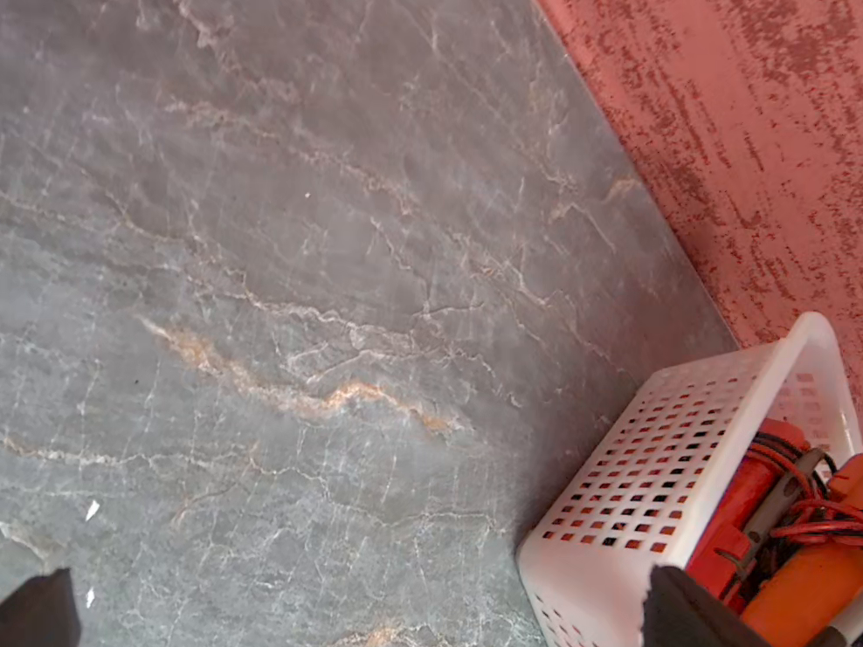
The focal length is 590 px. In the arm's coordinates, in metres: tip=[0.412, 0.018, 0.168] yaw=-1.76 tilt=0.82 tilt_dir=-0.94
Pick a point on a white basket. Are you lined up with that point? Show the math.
White basket: at (631, 512)
Spot straight below the gripper: (108, 446)
Error right in the image ≈ 0.242 m
Error up in the image ≈ -0.049 m
Image right, in the arm's axes = (cos(yaw), sin(yaw)) = (cos(-1.76), sin(-1.76)) = (-0.188, -0.982)
Image up, in the arm's axes = (-sin(yaw), cos(yaw)) = (0.982, -0.188)
Move = error right × image right + error up × image up = 0.242 × (-0.188, -0.982) + (-0.049) × (0.982, -0.188) = (-0.094, -0.228) m
Target = tip + move = (0.412, 0.018) + (-0.094, -0.228) = (0.318, -0.210) m
Distance to move = √((-0.094)² + (-0.228)²) = 0.247 m
Lined up (within 0.02 m)? 0.247 ≥ 0.02, so no
